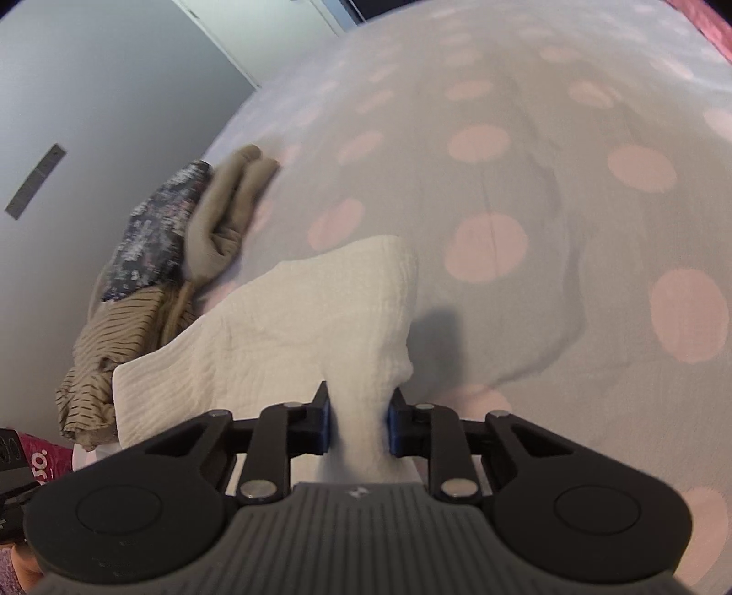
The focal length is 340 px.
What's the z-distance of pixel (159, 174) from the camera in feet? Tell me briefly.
About 5.4 ft from the camera.
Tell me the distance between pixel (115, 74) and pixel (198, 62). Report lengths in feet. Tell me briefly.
They're about 2.3 ft apart.
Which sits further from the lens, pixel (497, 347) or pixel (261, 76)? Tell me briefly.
Pixel (261, 76) is more distant.
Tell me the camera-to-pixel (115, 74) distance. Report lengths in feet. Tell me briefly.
About 4.2 ft.
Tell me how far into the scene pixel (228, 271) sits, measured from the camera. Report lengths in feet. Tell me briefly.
Looks like 1.5 ft.
